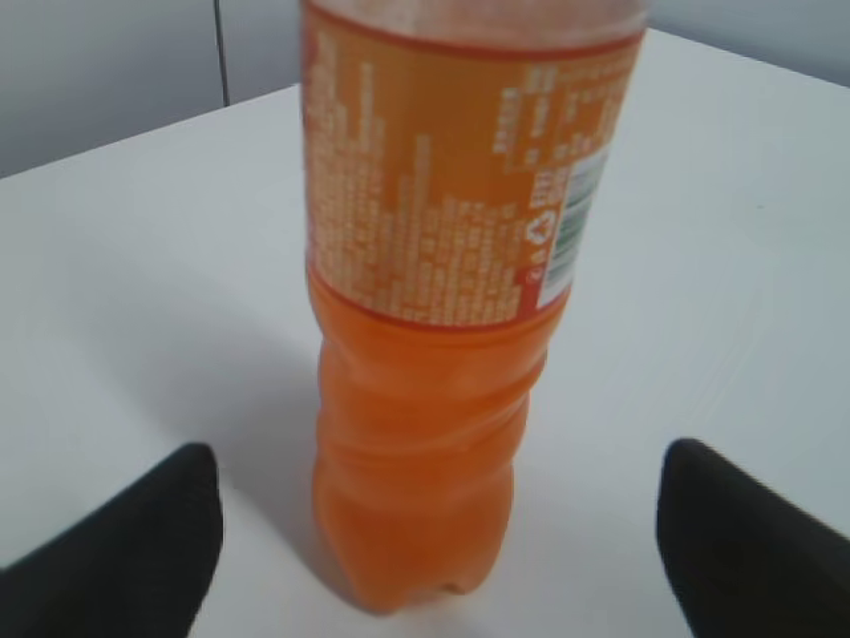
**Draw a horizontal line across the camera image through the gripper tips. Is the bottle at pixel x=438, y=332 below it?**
no

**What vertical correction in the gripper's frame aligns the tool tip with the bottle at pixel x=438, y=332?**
2.3 cm up

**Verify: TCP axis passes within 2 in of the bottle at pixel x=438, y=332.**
yes

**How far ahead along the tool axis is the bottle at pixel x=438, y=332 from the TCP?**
1.0 cm

